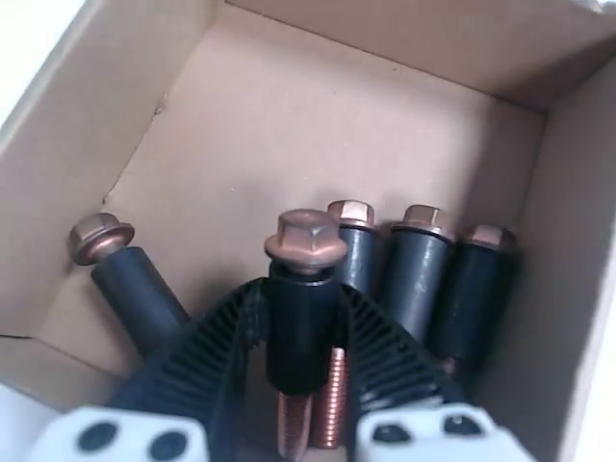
**Does the copper bolt @ (305, 238) appear deeper in the image than the point at (205, 421)? Return JSON.**
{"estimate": true}

**closest to cam between the black sleeve @ (300, 337) and the point at (12, 27)? Return JSON.**
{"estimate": "black sleeve @ (300, 337)"}

**Please estimate how far the copper bolt @ (305, 238) lies from the point at (192, 424). (Unit: cm) Return JSON.**
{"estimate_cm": 5.3}

